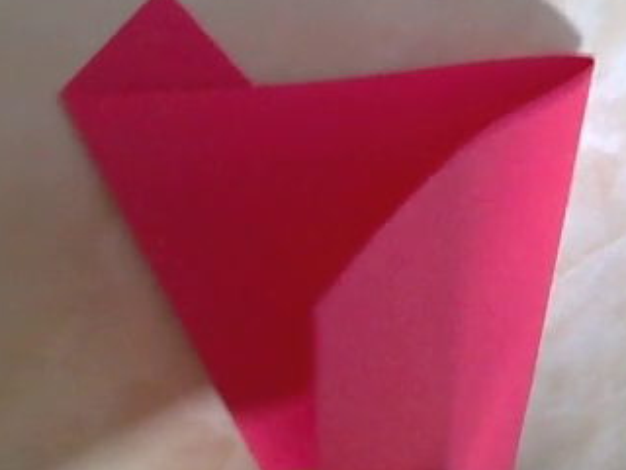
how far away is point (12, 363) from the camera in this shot Around 8.8 cm.
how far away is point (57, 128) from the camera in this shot About 7.9 cm from the camera.
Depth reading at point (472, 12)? 10.3 cm or so.
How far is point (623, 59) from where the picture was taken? I'd estimate 12.6 cm.
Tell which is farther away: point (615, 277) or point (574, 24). I'd go with point (615, 277).
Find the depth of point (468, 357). Roughly 11.1 cm from the viewpoint.
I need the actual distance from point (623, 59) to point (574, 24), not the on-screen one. Best guess: 1.7 cm.
